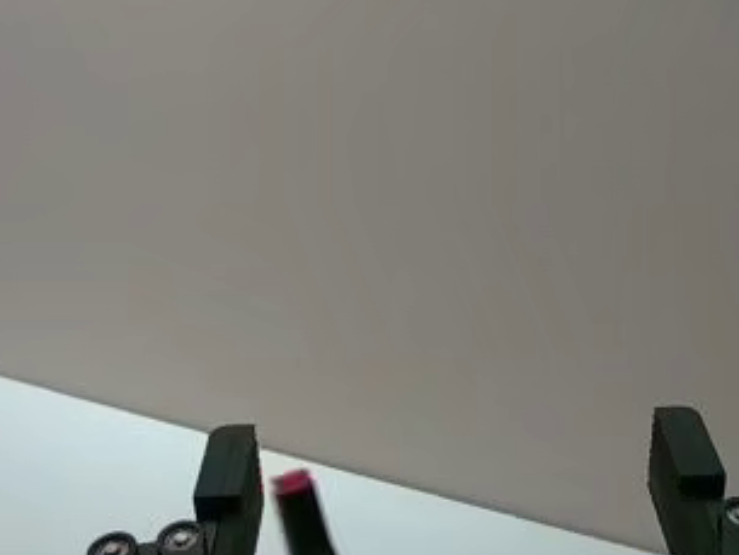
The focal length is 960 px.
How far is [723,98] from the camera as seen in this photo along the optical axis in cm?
44.1

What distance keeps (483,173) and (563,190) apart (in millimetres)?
45

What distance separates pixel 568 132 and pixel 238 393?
29.2 centimetres

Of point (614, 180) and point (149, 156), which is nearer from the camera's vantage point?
point (614, 180)

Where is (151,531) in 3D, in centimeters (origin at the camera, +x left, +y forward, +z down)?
(12.2, 57.0, 14.3)

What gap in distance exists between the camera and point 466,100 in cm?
50.5

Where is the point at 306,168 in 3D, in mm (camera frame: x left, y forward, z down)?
(37, 568, -65)

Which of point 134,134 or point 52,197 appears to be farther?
point 52,197

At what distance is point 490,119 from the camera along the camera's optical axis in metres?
0.502

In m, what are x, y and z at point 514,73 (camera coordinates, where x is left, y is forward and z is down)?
(-0.076, 0.487, -0.106)

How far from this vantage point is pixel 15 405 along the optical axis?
0.697 m

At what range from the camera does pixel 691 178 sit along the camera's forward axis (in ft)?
1.516

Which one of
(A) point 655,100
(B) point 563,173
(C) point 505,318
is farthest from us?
(C) point 505,318

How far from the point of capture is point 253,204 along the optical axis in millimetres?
594

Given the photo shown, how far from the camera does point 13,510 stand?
59.1 cm

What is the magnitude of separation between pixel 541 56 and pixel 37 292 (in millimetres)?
419

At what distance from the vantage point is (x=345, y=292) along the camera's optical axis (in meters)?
0.583

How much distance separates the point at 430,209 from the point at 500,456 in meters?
0.152

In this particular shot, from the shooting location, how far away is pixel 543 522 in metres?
0.568

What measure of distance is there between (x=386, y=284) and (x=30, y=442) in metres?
0.269

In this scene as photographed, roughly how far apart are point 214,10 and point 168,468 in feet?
0.936

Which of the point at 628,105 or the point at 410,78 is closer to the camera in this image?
the point at 628,105

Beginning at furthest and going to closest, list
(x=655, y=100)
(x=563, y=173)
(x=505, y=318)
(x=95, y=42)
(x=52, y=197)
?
1. (x=52, y=197)
2. (x=95, y=42)
3. (x=505, y=318)
4. (x=563, y=173)
5. (x=655, y=100)
